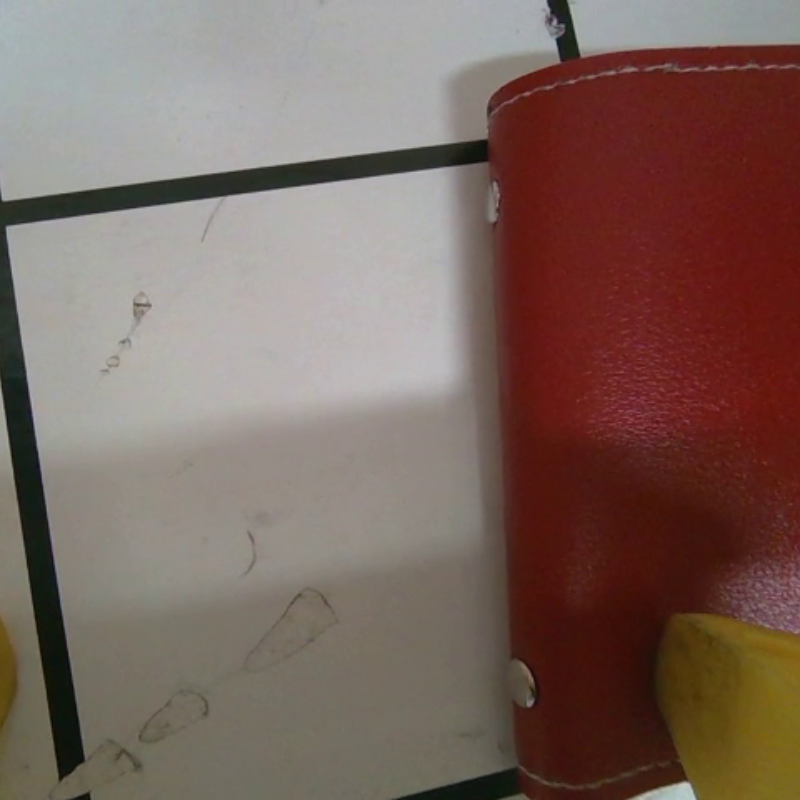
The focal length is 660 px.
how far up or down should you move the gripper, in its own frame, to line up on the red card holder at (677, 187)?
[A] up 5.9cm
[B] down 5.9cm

A

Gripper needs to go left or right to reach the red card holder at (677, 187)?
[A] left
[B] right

B

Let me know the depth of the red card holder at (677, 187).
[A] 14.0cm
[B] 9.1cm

B

